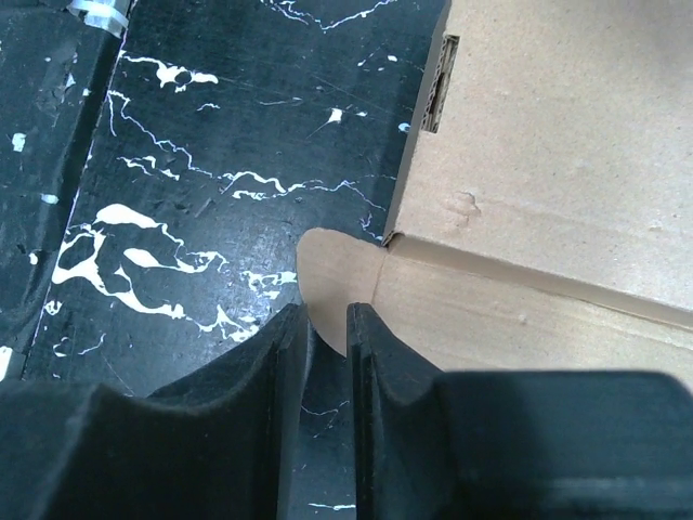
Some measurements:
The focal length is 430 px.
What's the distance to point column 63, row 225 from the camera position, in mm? 179
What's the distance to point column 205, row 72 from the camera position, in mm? 179
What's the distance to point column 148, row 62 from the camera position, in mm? 180
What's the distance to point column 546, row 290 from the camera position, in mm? 149
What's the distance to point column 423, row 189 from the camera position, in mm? 119
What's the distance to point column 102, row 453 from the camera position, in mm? 32
